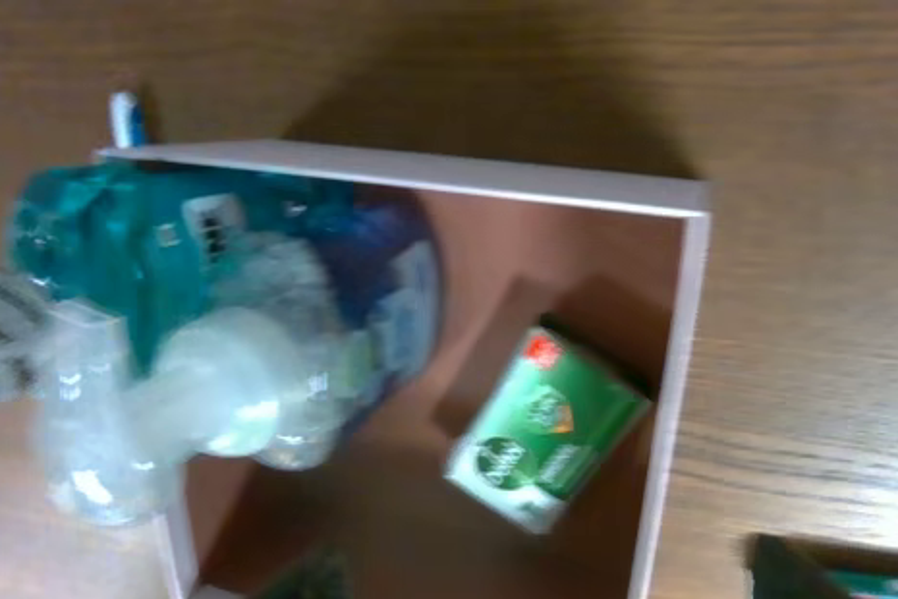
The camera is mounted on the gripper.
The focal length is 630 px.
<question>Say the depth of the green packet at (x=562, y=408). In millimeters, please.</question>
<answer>261 mm.</answer>
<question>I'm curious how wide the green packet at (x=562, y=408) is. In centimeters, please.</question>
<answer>5.5 cm.</answer>
